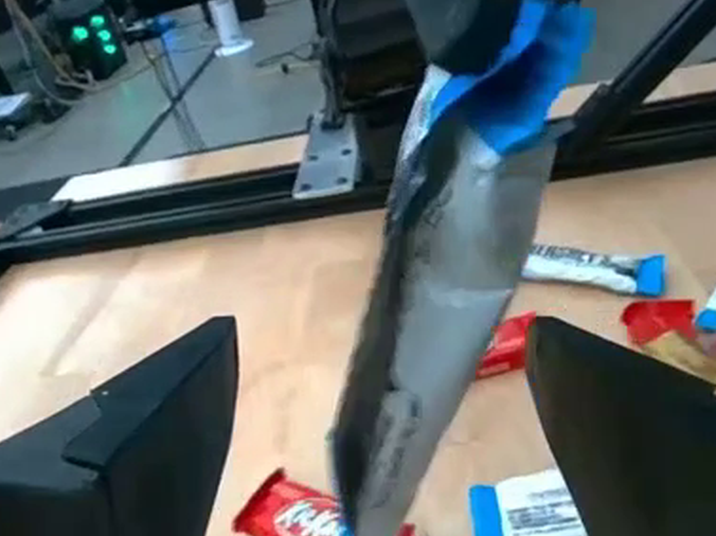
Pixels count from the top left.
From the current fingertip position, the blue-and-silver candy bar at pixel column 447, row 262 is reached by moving three millimetres right, thirty millimetres up and thirty-two millimetres back.
